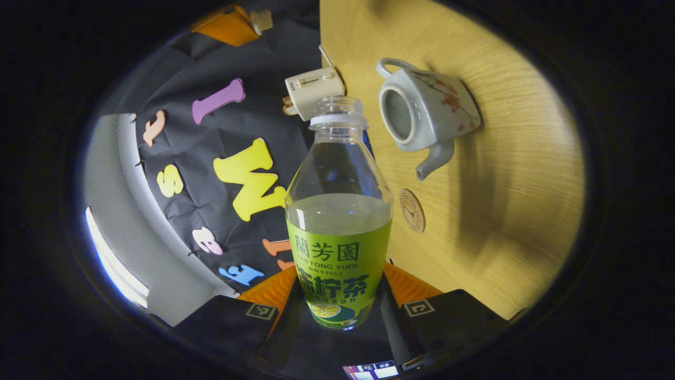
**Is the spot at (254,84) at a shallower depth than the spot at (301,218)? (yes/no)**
No

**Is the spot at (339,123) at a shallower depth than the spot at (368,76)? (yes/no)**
Yes

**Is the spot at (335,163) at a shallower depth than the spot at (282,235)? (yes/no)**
Yes

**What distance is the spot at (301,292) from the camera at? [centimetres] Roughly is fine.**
Looking through the camera, the spot at (301,292) is about 10 cm away.

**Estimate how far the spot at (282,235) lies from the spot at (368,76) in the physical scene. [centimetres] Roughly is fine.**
The estimated distance from the spot at (282,235) to the spot at (368,76) is 72 cm.

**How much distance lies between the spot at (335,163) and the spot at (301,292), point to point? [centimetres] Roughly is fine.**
Going straight from the spot at (335,163) to the spot at (301,292) covers 10 cm.

